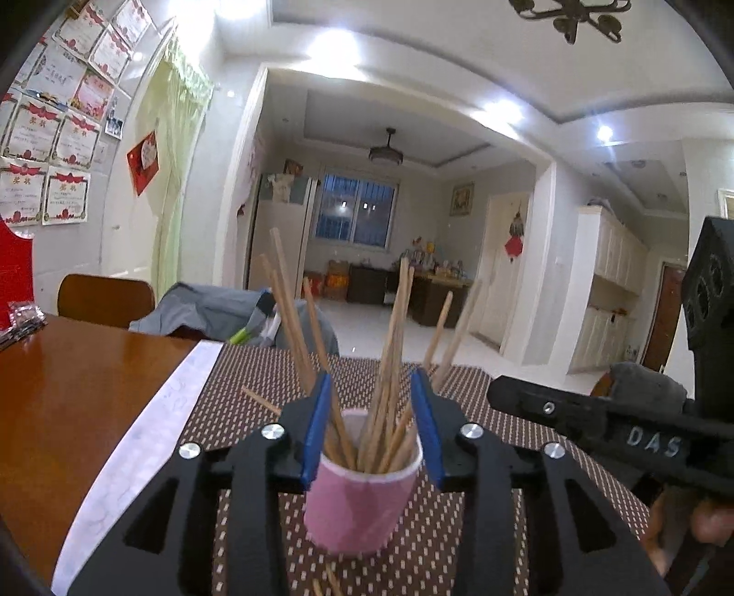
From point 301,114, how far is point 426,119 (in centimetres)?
155.6

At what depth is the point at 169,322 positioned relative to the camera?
0.535 m

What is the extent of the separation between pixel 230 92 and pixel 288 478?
8.353 ft

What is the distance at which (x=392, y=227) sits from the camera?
192.47 inches

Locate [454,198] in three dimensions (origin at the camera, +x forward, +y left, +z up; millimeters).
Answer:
(4583, -1513, 1918)

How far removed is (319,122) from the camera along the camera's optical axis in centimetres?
325.3

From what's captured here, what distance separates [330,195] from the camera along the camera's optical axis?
4.492 m

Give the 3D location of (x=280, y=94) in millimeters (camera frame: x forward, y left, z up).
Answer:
(2342, 974, 2335)

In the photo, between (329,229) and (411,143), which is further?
(329,229)

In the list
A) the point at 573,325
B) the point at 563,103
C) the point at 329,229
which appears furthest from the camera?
the point at 329,229

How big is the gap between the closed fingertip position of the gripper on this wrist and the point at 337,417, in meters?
0.083

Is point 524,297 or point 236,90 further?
point 524,297

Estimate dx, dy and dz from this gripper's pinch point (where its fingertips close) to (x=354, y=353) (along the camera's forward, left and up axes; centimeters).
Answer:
(247.7, 13.4, -39.8)

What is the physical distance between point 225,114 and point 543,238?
330.2 centimetres

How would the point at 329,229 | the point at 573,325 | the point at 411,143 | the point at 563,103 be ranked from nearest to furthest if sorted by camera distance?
1. the point at 563,103
2. the point at 573,325
3. the point at 411,143
4. the point at 329,229

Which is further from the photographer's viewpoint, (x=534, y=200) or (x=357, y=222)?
(x=357, y=222)

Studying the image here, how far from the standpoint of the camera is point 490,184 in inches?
144.76

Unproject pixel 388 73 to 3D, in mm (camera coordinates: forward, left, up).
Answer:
(1798, -167, 1996)

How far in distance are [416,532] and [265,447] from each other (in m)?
0.223

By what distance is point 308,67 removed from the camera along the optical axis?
5.442 feet

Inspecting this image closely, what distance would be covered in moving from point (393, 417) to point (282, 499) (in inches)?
5.43

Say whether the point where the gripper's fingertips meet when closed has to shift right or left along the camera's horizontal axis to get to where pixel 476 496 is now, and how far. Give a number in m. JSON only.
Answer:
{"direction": "right", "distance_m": 0.026}

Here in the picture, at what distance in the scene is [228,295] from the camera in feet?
2.112

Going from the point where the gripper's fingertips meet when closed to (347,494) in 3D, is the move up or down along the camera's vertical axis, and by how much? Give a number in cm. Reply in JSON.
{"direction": "down", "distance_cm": 8.2}

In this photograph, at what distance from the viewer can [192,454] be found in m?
0.063

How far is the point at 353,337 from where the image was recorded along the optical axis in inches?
119.12

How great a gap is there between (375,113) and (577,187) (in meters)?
2.677
